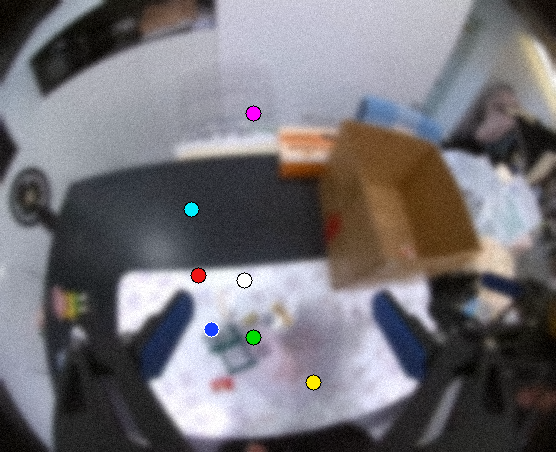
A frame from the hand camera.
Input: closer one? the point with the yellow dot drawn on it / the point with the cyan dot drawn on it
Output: The point with the yellow dot drawn on it
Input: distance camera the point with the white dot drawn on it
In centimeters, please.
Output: 44 cm
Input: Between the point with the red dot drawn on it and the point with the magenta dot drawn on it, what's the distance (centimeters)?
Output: 96 cm
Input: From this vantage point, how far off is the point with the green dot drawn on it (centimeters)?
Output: 39 cm
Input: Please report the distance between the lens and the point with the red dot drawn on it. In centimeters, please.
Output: 43 cm
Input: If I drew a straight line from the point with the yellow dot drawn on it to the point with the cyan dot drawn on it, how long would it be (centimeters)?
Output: 49 cm
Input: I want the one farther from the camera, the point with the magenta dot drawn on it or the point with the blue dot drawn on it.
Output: The point with the magenta dot drawn on it
